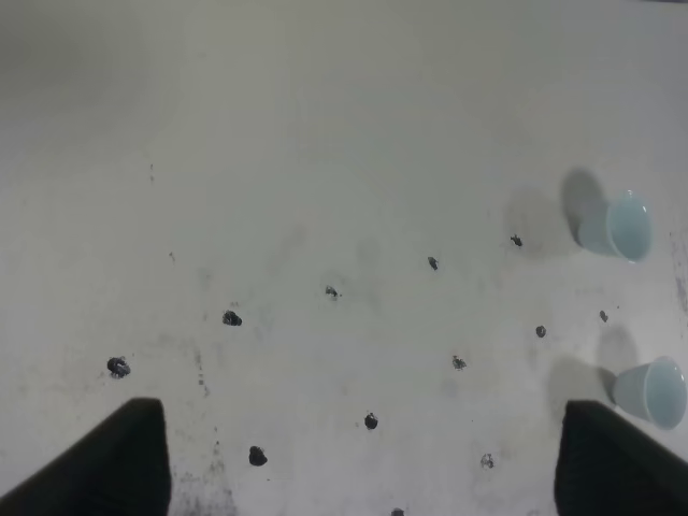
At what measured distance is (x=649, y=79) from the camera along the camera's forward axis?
2.067 ft

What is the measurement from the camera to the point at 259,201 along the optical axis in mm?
380

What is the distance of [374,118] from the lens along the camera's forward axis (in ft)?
1.429

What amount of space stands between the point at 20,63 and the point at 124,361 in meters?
0.153

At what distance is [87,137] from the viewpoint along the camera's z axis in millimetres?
330

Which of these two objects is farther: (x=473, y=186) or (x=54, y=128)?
(x=473, y=186)

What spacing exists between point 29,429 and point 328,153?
22.6 cm

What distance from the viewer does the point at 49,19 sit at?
32.7 centimetres

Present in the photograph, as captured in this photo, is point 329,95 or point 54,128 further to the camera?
point 329,95

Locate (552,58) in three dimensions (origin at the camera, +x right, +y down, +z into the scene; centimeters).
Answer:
(16.9, -17.0, 55.0)

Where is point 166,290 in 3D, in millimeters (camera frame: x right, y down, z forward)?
(-96, 15, 343)

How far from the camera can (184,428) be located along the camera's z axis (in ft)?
1.112

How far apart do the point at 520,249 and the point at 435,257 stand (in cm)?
8.7

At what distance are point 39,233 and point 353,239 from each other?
18.0 centimetres

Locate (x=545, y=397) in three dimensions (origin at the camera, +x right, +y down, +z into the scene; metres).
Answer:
(0.147, 0.102, 0.494)

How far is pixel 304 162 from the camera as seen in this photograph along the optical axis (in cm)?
40.0

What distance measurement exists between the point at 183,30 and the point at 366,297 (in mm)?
189

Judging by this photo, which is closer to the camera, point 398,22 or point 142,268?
point 142,268

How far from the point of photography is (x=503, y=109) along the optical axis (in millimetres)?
508

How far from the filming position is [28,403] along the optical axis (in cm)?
30.1

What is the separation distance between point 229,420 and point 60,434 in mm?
84
